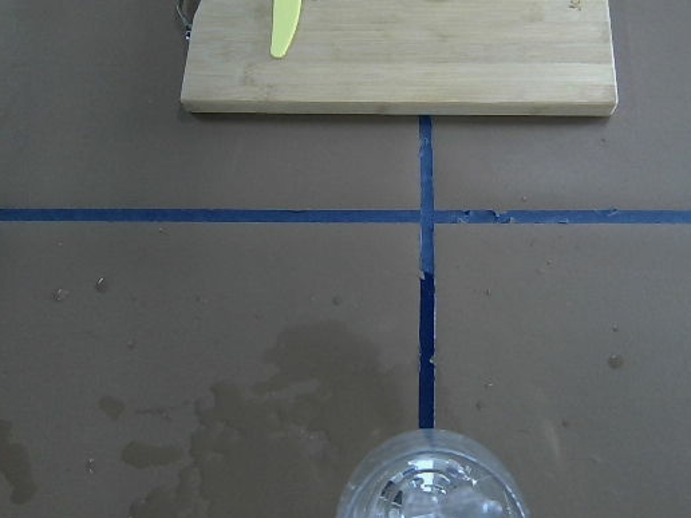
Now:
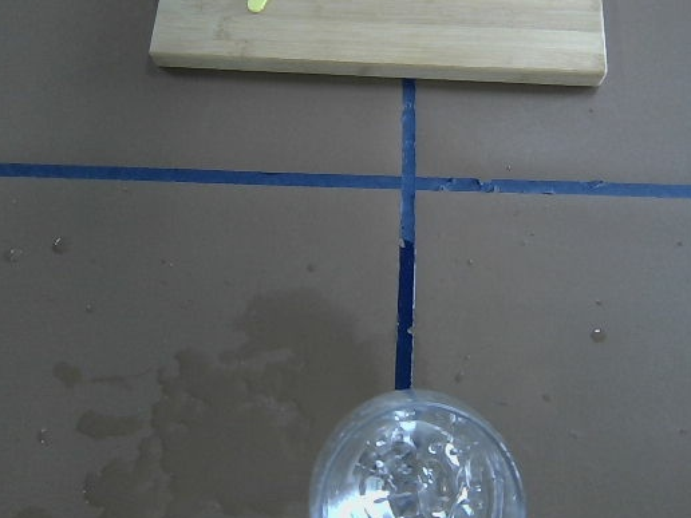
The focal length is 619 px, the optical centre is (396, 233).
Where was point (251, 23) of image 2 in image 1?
[274, 68]
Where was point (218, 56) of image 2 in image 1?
[245, 102]
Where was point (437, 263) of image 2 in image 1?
[456, 293]
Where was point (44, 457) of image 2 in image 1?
[92, 485]
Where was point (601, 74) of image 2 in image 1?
[612, 104]
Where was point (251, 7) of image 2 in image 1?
[273, 53]
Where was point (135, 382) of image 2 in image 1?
[174, 413]
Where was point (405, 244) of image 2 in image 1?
[425, 276]
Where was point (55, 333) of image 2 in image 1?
[100, 369]
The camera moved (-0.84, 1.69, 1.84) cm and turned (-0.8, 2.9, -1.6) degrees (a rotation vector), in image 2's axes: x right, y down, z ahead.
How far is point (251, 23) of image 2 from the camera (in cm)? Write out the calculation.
Match in image 1: (274, 68)
Lens distortion: small
Corrected for the turn = (274, 68) rotated by (0.8, -2.9, 1.6) degrees = (245, 53)
Parallax in y = 53 - 23 = 30 px
Pixels from centre = 53 - 233 = -180 px
Depth = (focal length × move down - pixels from centre × move ahead) / parallax = (619 × 1.69 - (-180) × 1.84) / 30 = (1046.11 - (-331.2)) / 30 = 1377.31 / 30 = 45.9 cm
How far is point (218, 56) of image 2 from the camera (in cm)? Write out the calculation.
Match in image 1: (245, 102)
Lens distortion: small
Corrected for the turn = (245, 102) rotated by (0.8, -2.9, 1.6) degrees = (215, 86)
Parallax in y = 86 - 56 = 30 px
Pixels from centre = 86 - 233 = -147 px
Depth = (focal length × move down - pixels from centre × move ahead) / parallax = (619 × 1.69 - (-147) × 1.84) / 30 = (1046.11 - (-270.48)) / 30 = 1316.59 / 30 = 43.9 cm
